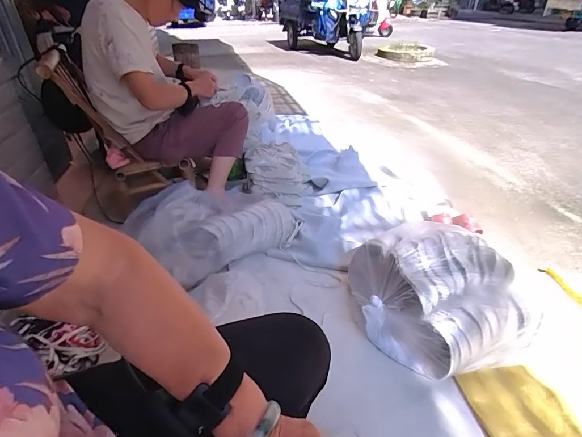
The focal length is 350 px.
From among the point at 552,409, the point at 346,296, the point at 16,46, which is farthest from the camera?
the point at 16,46

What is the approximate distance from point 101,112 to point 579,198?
2.183m

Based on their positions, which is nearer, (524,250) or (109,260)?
(109,260)

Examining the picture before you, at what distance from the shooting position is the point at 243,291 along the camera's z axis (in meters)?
0.936

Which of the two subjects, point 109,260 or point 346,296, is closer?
point 109,260

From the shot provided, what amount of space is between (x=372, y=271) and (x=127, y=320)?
81.1cm

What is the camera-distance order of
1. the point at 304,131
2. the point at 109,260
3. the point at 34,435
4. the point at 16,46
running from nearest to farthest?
the point at 34,435, the point at 109,260, the point at 16,46, the point at 304,131

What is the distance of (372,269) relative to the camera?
1006 millimetres

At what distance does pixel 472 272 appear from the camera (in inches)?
33.88

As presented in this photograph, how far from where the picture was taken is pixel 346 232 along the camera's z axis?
1.334 meters

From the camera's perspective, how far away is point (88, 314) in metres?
0.281

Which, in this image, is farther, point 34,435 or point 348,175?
point 348,175

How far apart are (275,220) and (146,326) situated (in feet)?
2.935

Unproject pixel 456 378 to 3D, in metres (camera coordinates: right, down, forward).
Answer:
(0.398, 0.383, 0.838)

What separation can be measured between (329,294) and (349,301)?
2.71 inches

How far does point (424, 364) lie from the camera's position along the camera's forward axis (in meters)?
0.843

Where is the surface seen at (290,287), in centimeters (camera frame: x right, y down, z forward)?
(-0.1, 21.7, 110.1)

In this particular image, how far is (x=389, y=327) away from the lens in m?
0.885

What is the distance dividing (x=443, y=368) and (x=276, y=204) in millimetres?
702

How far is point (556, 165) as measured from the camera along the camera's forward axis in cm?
210.0

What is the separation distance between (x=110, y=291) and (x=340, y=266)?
92.0 centimetres

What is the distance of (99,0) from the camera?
3.298 ft

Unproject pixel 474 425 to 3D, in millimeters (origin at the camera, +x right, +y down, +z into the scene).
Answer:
(392, 442, 747)
